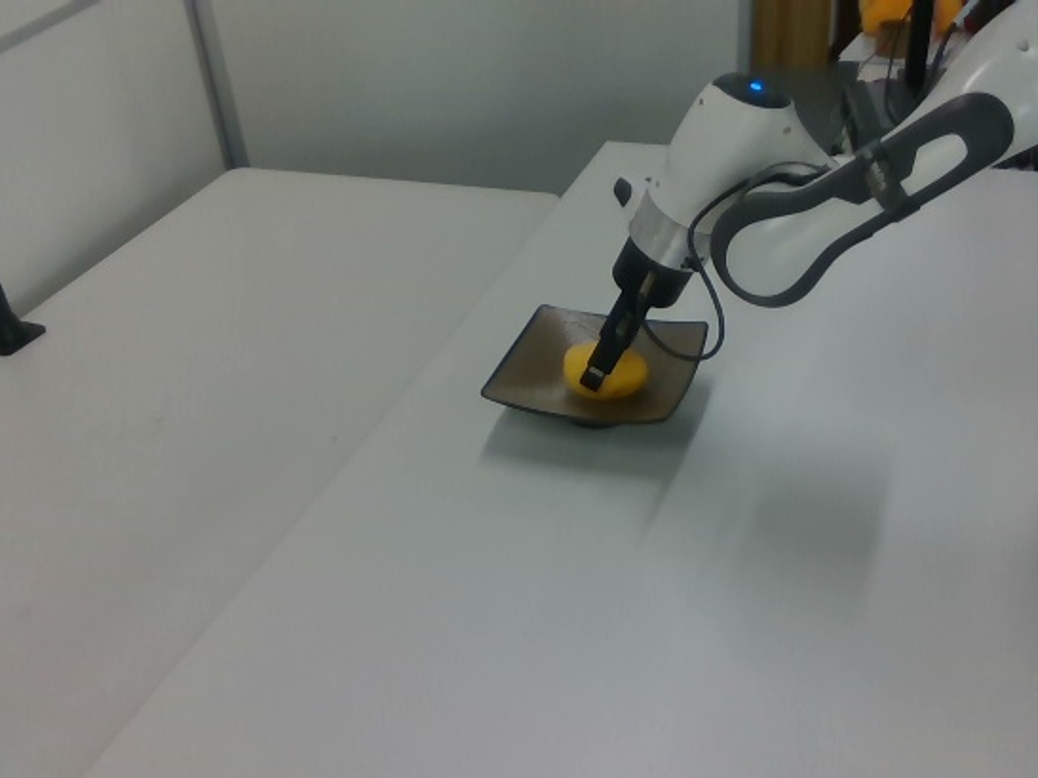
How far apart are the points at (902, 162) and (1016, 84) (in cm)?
9.8
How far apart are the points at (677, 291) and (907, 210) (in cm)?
27.7
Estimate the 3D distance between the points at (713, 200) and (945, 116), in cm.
23.2
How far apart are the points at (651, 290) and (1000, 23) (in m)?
0.39
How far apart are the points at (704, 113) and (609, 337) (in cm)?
23.9
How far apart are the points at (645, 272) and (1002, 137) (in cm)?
35.6
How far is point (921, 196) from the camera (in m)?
0.93
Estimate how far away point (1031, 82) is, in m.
0.88
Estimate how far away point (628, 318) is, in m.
1.17
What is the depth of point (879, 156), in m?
0.92
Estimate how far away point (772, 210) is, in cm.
96.6
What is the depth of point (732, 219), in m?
0.99
